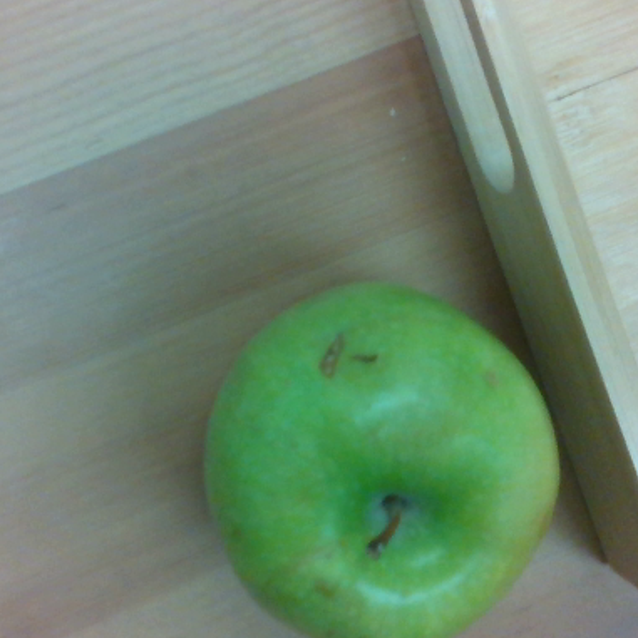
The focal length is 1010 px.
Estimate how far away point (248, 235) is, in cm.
24.0
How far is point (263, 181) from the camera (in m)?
0.240
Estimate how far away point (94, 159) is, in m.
0.236
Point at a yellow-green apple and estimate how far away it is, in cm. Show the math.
Location: (382, 466)
Edge pixels: (286, 621), (468, 318)
Apparent size = √((468 - 286)² + (621 - 318)²) = 353 px
Physical size ≈ 6.6 cm
Distance from the camera = focal length · physical size / apparent size = 1010 · 6.6 / 353 = 18.9 cm
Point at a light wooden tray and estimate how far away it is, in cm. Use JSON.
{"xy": [596, 159], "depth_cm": 24.6}
